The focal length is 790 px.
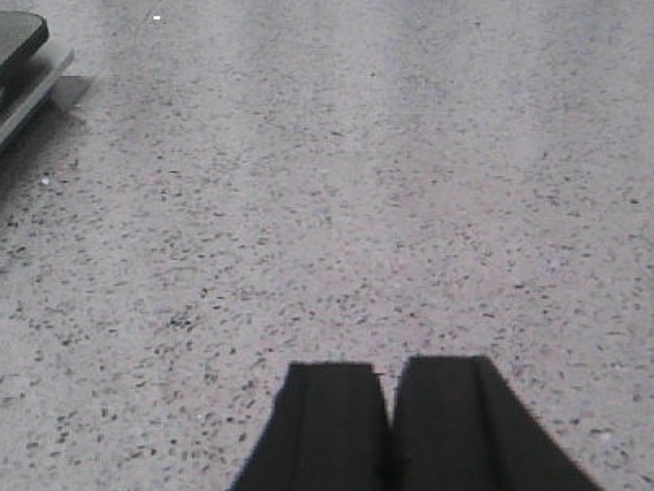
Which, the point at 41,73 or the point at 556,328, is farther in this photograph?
the point at 41,73

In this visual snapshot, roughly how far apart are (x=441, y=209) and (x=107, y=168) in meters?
0.135

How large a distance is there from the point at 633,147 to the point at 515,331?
137 millimetres

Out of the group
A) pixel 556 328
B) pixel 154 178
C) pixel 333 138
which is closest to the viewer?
pixel 556 328

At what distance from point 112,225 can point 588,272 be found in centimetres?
16.5

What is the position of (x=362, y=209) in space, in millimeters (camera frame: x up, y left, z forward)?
(13, -13, 293)

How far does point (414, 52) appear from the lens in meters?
0.427

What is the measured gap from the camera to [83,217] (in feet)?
0.963

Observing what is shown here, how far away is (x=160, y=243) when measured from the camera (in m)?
0.278

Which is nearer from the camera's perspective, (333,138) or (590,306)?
(590,306)

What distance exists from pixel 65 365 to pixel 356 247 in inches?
3.87

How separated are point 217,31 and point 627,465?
1.149 ft

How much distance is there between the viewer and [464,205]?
0.960ft

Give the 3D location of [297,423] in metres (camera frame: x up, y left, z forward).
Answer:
(-0.021, 0.003, 0.095)

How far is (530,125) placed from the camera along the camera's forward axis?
34.7 cm

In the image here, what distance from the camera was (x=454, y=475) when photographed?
0.281 feet

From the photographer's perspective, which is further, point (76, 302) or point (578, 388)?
point (76, 302)

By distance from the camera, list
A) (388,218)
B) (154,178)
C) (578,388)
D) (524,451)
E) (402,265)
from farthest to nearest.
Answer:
(154,178), (388,218), (402,265), (578,388), (524,451)

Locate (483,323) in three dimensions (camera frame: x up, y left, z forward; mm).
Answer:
(-23, -47, 236)

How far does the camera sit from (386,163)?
0.321 m

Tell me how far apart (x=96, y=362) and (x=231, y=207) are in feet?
0.286

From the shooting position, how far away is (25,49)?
339 mm

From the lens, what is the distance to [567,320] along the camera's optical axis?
0.775 feet
